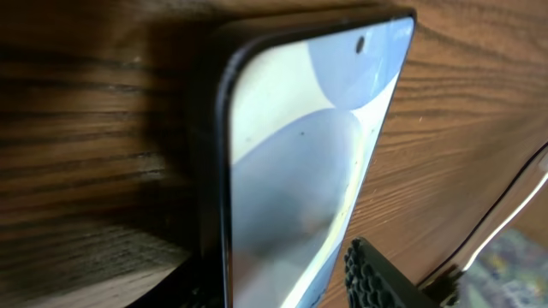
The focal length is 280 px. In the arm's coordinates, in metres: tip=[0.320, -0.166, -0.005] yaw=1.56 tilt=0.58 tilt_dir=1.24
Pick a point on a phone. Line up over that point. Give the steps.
Phone: pixel (297, 72)
Going straight down, the gripper lands at: (272, 253)
Offset right in the picture ≈ 0.003 m
Offset up in the picture ≈ 0.063 m
Picture right, in the arm's axes = (cos(yaw), sin(yaw)) = (cos(1.56), sin(1.56)) = (0.011, 1.000)
Picture up, in the arm's axes = (-sin(yaw), cos(yaw)) = (-1.000, 0.011)
Move = offset right × picture right + offset up × picture up = 0.003 × (0.011, 1.000) + 0.063 × (-1.000, 0.011) = (-0.063, 0.004) m
New position = tip + move = (0.320, -0.166) + (-0.063, 0.004) = (0.257, -0.162) m
Distance to move = √((-0.063)² + 0.004²) = 0.063 m
Already lined up (within 0.02 m)? 0.063 ≥ 0.02, so no
